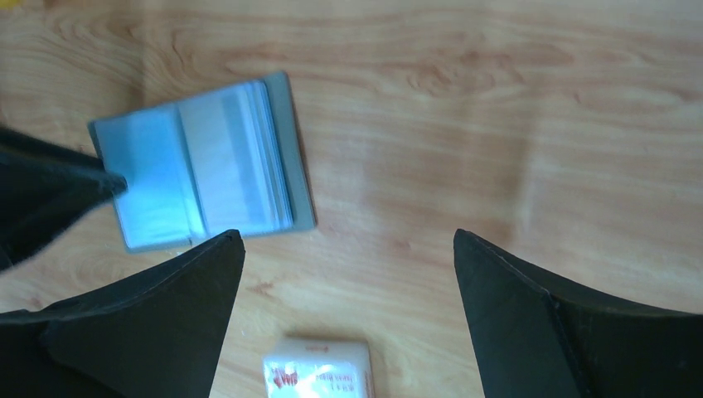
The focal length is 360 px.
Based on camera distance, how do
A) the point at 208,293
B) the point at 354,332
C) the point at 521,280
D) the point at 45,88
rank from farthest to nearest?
the point at 45,88, the point at 354,332, the point at 208,293, the point at 521,280

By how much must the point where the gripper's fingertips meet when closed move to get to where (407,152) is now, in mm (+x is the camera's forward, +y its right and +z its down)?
(61, 41, -45)

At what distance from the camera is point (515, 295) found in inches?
3.62

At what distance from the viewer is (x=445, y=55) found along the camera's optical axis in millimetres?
195

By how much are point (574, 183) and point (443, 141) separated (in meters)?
0.071

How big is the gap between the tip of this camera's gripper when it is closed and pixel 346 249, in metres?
0.087

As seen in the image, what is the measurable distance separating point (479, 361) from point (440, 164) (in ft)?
0.378

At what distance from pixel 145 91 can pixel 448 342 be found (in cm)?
27.5

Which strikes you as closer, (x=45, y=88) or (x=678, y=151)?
(x=678, y=151)

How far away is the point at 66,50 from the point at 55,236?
0.162 m

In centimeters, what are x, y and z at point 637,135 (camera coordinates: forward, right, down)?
(17.4, 14.4, -3.0)

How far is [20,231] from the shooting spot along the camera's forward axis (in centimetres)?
19.7

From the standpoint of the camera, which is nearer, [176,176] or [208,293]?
[208,293]

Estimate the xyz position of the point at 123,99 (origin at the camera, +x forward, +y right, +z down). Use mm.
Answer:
(269, -171, -75)

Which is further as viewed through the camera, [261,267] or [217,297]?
[261,267]

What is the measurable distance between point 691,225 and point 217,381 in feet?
1.086

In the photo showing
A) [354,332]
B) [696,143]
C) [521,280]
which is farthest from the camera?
[354,332]

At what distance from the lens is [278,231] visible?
0.814ft

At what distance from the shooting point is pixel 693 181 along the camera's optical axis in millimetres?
171

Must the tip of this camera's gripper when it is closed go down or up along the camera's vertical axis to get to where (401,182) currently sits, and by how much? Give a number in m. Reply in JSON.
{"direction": "up", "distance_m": 0.027}

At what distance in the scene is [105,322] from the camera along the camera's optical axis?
6.6 centimetres

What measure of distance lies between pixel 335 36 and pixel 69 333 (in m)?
0.198

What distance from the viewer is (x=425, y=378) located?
233 mm

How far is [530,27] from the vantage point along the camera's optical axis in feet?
0.591

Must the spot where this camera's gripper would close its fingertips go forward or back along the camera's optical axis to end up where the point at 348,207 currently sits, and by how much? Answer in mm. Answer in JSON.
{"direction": "forward", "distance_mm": 79}

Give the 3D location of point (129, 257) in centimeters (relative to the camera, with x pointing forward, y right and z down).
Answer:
(29.8, -18.4, 5.1)

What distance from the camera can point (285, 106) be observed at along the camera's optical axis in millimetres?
227
